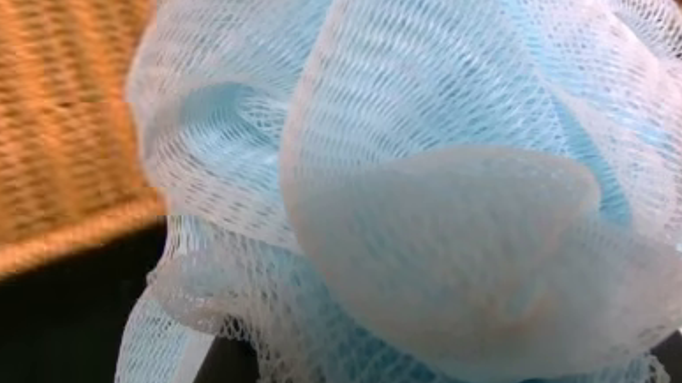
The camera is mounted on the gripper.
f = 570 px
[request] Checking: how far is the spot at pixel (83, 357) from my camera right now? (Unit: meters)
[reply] 0.25 meters.
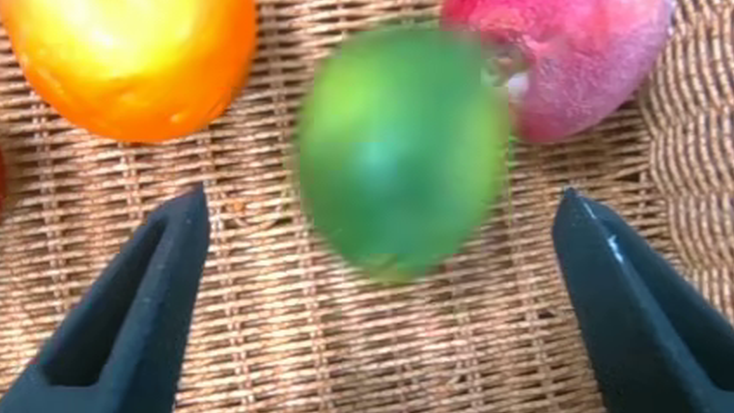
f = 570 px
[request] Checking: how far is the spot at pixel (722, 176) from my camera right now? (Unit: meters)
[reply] 0.21 meters.
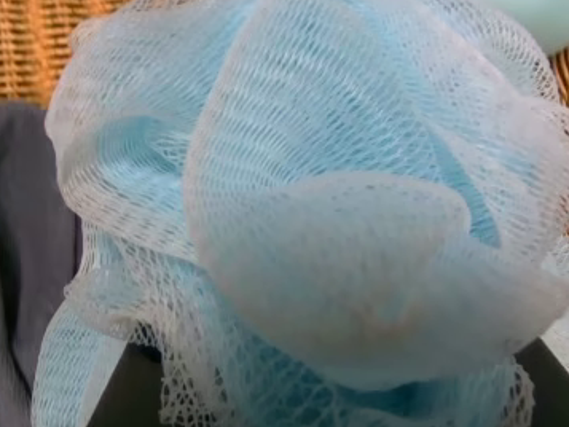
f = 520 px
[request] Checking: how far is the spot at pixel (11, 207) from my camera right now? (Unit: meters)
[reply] 0.20 meters.
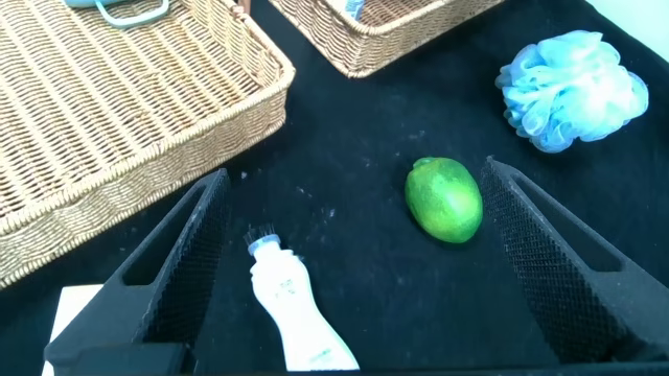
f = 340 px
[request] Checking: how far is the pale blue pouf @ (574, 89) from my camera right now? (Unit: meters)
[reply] 0.35 meters.
